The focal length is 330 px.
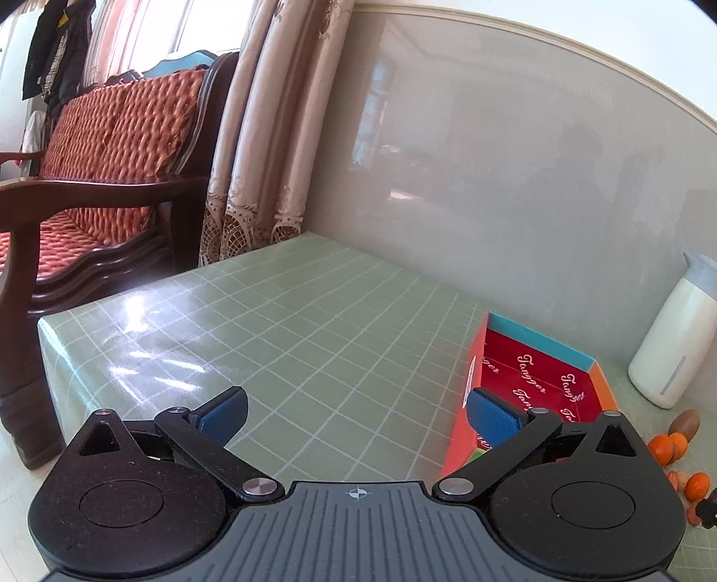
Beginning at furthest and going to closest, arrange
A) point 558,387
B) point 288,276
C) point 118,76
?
point 118,76 → point 288,276 → point 558,387

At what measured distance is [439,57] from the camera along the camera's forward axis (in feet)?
1.612

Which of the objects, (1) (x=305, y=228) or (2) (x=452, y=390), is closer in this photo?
(2) (x=452, y=390)

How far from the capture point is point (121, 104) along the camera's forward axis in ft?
2.412

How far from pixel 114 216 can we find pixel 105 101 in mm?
568

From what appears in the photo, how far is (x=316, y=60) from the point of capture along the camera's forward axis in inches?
20.25

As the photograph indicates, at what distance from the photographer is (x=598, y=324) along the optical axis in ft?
1.680

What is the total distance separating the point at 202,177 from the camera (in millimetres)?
635

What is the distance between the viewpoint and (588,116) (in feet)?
1.353

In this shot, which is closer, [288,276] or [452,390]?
[452,390]

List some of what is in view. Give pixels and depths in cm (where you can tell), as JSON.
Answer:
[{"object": "red cushion", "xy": [108, 145], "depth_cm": 74.5}, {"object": "fruits", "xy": [667, 447]}, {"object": "box", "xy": [538, 385], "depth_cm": 36.5}, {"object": "green checked cloth", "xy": [291, 336], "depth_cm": 33.2}]

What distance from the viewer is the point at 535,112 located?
0.457 metres

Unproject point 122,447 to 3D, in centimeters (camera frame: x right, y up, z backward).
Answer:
(-5.9, -3.4, -6.3)

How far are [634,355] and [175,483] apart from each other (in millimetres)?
677

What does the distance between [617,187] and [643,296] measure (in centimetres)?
20.5

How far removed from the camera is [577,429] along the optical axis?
0.081 metres

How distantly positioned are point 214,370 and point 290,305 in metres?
0.146

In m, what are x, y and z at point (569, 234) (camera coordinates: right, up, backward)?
(0.374, 0.131, -0.498)
